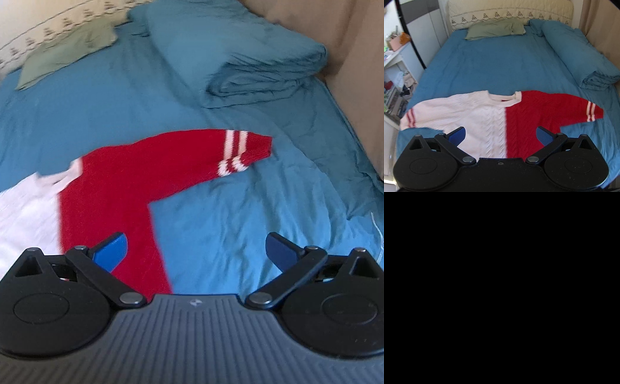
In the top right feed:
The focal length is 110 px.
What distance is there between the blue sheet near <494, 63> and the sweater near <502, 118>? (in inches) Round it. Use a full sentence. The straight-line distance between the blue sheet near <494, 63> and the sweater near <502, 118> is 17 inches.
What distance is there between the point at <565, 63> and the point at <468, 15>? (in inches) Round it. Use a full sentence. The straight-line distance between the point at <565, 63> and the point at <468, 15> is 52 inches.
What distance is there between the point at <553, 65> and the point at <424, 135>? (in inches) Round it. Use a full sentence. The straight-line distance between the point at <553, 65> and the point at <424, 135> is 37 inches.
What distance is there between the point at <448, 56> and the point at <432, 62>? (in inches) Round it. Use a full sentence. The straight-line distance between the point at <448, 56> and the point at <432, 62> is 6 inches.
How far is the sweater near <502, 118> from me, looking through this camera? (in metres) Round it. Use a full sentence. The sweater near <502, 118> lies at roughly 0.49 metres from the camera.
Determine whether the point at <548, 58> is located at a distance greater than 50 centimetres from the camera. yes
